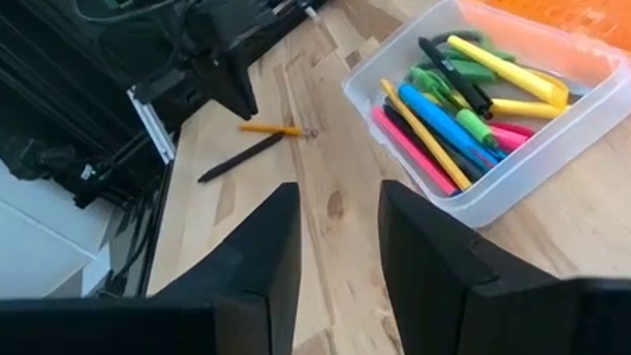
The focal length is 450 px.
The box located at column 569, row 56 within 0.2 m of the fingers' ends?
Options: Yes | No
No
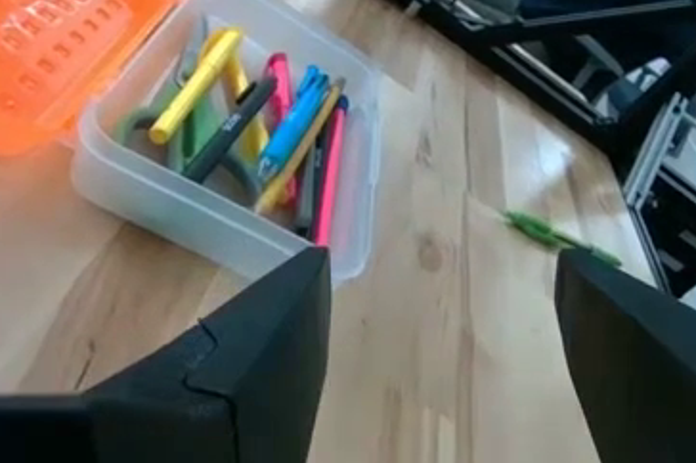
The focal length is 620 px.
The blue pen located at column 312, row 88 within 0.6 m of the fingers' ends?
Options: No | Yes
Yes
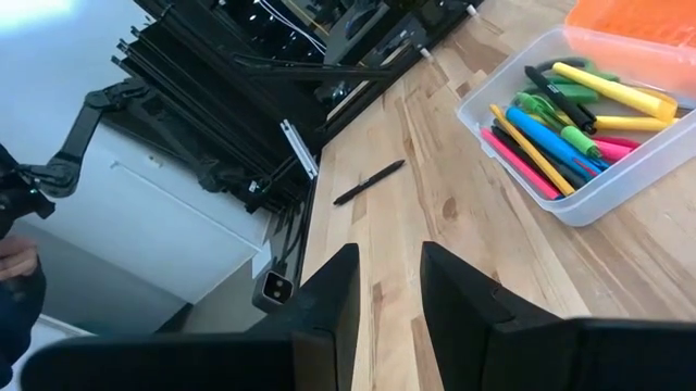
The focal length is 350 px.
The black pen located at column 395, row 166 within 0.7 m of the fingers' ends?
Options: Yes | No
Yes
